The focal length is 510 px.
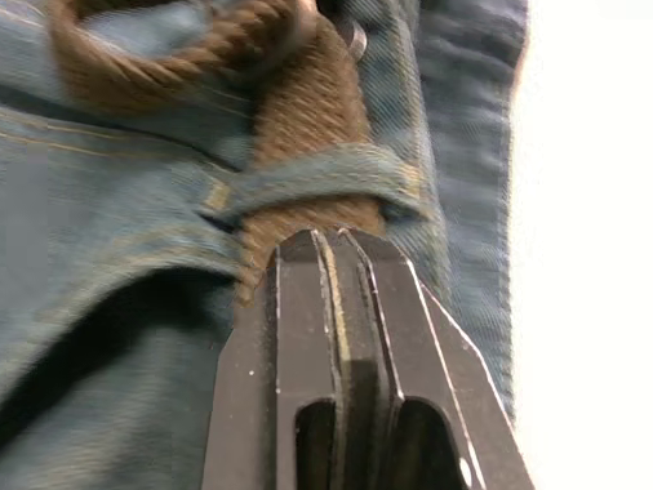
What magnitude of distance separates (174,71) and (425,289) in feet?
0.225

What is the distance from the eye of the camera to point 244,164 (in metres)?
0.112

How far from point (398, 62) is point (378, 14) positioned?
0.013m

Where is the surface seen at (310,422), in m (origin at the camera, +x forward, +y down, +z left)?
(0.056, 0.019, 0.002)

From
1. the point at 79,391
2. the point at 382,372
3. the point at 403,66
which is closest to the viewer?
the point at 382,372

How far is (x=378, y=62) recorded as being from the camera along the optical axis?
0.122 meters

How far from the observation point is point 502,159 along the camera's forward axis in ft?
0.437

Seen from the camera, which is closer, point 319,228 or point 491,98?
point 319,228

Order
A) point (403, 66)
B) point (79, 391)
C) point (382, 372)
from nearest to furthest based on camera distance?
point (382, 372) < point (79, 391) < point (403, 66)

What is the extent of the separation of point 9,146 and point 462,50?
0.391 feet

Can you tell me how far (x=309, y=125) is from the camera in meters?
0.109

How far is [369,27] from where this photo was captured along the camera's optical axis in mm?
122

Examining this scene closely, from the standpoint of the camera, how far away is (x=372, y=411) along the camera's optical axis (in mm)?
62

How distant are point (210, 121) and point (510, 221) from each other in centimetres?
7.6

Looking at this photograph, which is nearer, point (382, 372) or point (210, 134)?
point (382, 372)

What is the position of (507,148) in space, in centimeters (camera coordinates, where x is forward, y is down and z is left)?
(13.5, -2.5, -4.7)

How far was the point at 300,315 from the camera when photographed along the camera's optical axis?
63 millimetres

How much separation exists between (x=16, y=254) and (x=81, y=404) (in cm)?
3.8

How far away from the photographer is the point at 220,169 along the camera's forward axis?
4.43 inches

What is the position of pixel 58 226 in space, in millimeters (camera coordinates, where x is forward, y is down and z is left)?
(109, -4, 59)

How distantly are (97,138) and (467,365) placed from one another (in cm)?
9.2

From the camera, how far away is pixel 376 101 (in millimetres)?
121
